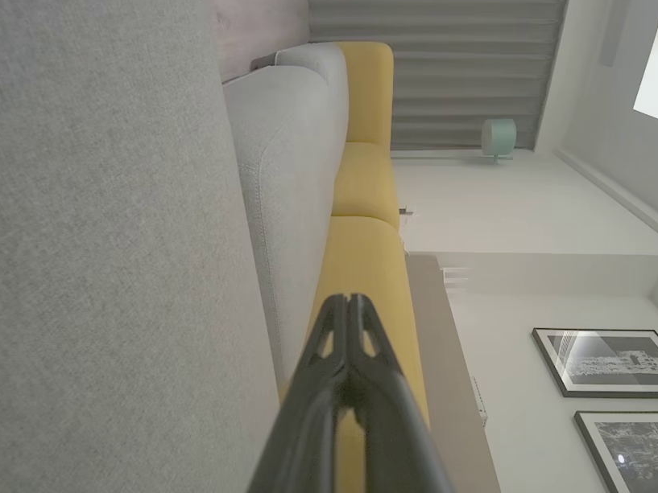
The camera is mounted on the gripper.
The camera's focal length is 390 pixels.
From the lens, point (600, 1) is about 10.1 ft away.
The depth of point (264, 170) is 2.2 ft.
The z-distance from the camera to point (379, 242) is 5.3 ft.
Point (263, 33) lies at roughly 6.3 ft from the camera.
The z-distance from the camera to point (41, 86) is 0.5 ft.
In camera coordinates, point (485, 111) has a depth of 12.1 ft.
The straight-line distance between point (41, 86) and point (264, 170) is 1.7 ft.
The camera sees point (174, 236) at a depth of 0.8 ft.
